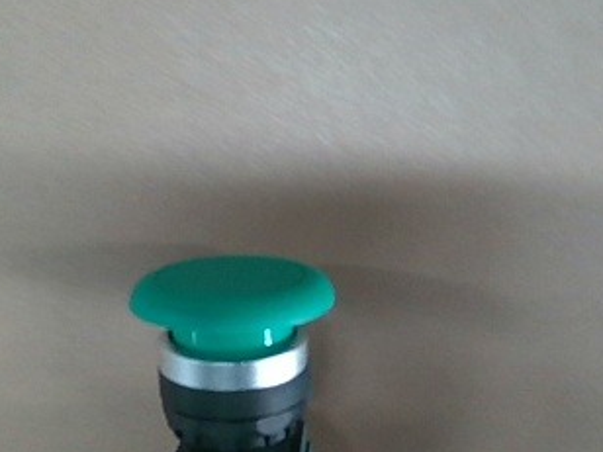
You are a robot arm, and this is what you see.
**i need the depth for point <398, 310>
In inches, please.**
I'd say 6.9 in.

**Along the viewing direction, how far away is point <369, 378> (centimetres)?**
Somewhere near 17.6 cm.

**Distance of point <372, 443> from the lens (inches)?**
7.0 in or so.

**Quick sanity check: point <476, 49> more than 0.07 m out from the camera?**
yep

